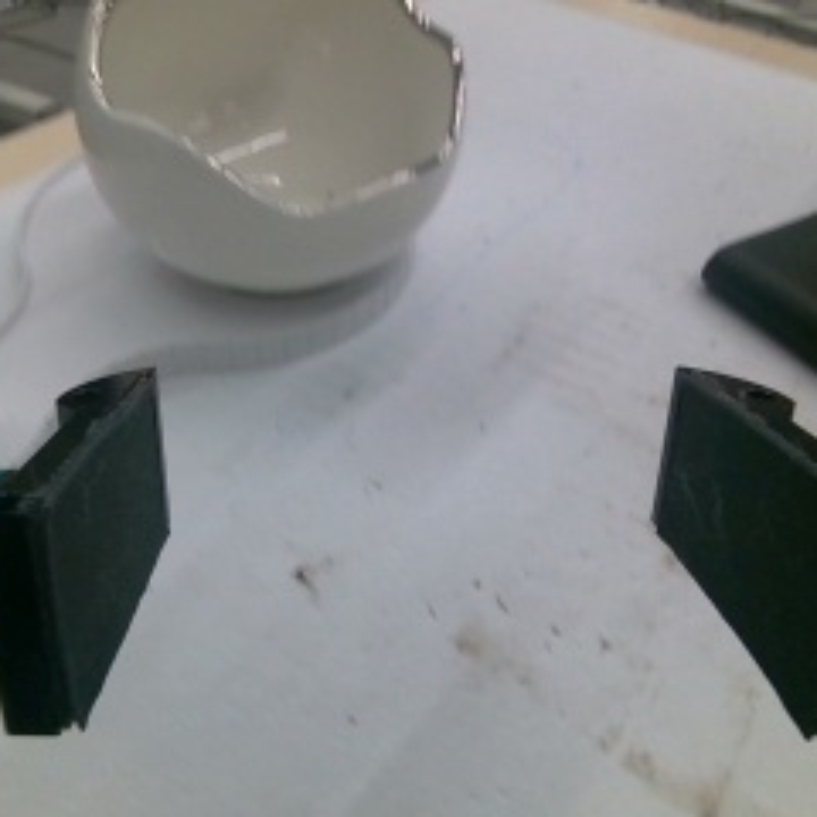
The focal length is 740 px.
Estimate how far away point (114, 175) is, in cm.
23.6
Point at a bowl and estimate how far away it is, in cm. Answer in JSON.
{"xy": [270, 110], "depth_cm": 31.3}
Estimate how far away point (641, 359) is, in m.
0.291
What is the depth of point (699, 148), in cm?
41.1
